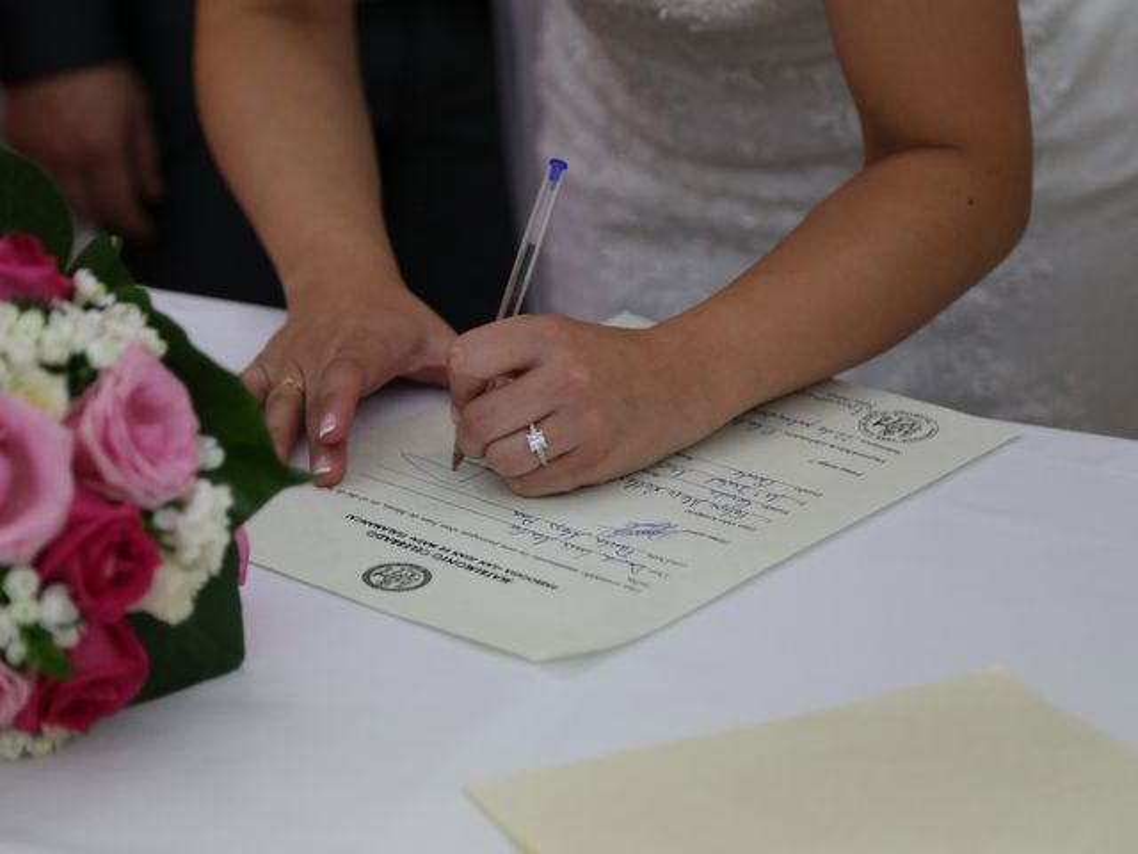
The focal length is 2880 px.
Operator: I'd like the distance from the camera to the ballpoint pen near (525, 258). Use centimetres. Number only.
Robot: 127.1
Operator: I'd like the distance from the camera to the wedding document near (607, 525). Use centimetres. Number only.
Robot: 118.2
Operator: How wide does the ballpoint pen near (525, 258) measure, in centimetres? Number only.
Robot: 1.0
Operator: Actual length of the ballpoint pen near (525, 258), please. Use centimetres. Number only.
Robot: 14.4
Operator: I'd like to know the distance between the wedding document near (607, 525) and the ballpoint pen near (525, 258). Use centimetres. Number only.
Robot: 15.0
